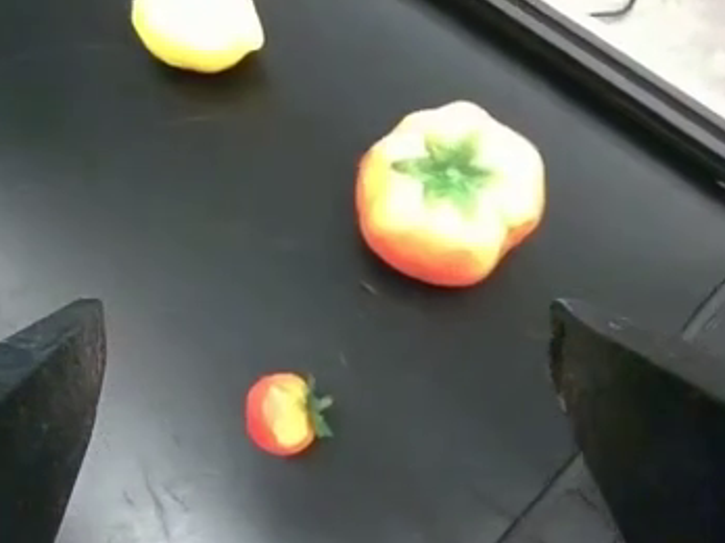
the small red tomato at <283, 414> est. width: 33 millimeters
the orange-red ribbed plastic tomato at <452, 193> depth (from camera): 280 millimeters
